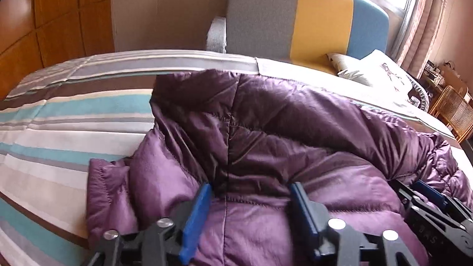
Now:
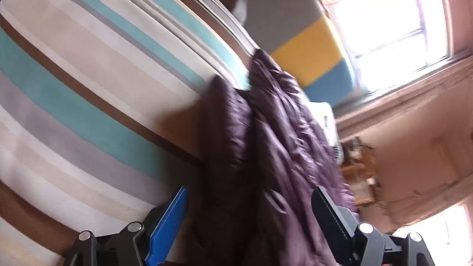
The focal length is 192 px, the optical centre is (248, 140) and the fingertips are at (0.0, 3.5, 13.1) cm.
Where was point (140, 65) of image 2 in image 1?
[67, 182]
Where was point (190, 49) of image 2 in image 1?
[109, 135]
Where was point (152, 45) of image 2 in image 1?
[78, 157]
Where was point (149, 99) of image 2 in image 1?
[72, 208]
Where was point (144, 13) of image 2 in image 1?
[72, 133]
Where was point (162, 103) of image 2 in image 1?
[79, 207]
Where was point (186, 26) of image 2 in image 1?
[107, 112]
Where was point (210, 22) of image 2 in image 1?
[138, 83]
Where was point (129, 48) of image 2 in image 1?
[62, 173]
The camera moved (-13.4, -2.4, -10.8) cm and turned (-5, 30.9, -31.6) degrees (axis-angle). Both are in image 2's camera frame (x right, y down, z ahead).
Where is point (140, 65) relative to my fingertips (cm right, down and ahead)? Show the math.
In image 1: (67, 182)
Lens distortion: too large to triangulate
Depth: about 11.9 cm
Right of the camera: about -8.1 cm
Down from the camera: about -5.6 cm
From the fingertips = (right, down, depth) - fingertips = (-8.1, -5.6, 11.9) - (0.0, 3.5, 13.1) = (-8.1, -9.1, -1.2) cm
If I closed now, would that point be between the fingertips? no
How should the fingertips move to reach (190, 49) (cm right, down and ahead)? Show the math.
In image 1: (109, 135)
Lens distortion: too large to triangulate
Depth: about 18.1 cm
Right of the camera: about -6.2 cm
Down from the camera: about -9.6 cm
From the fingertips = (right, down, depth) - fingertips = (-6.2, -9.6, 18.1) - (0.0, 3.5, 13.1) = (-6.2, -13.1, 5.0) cm
If I closed now, would that point be between the fingertips? no
